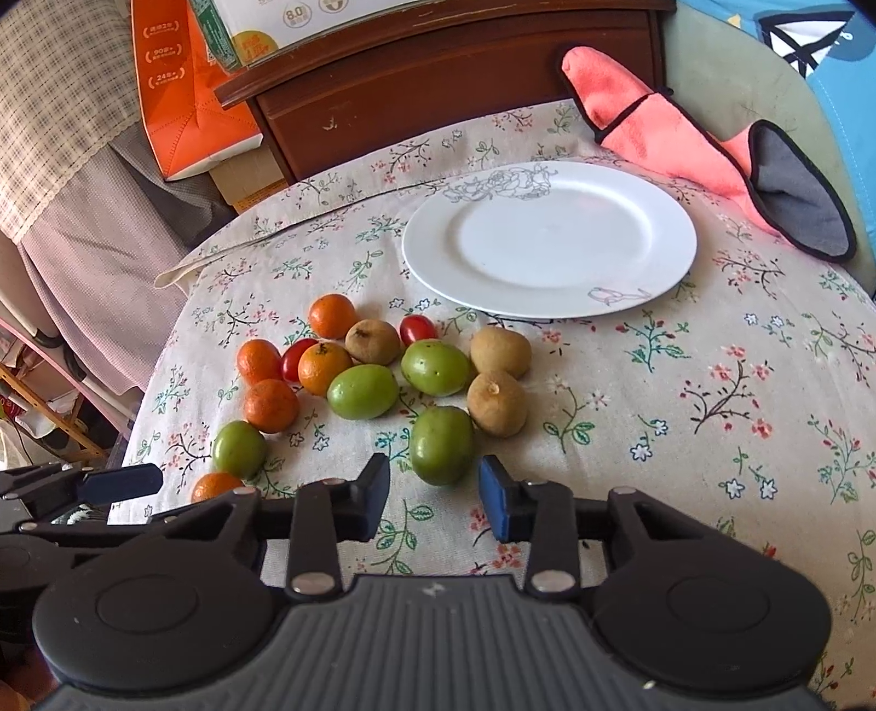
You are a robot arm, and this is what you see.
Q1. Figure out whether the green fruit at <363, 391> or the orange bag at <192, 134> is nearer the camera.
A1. the green fruit

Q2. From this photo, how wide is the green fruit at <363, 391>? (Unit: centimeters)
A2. around 3.6cm

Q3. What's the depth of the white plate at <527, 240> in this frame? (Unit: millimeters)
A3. around 265mm

